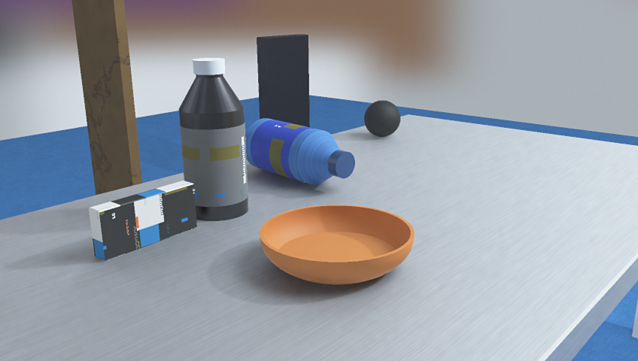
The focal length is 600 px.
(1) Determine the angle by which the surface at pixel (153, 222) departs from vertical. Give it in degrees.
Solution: approx. 0°
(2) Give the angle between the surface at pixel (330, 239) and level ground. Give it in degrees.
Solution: approx. 0°
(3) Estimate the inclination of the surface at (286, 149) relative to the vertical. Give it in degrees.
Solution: approx. 21°
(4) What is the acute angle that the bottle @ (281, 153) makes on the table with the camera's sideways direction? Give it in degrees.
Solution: approx. 48°
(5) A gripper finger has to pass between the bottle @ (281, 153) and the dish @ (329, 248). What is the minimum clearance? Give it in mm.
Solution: approx. 108mm
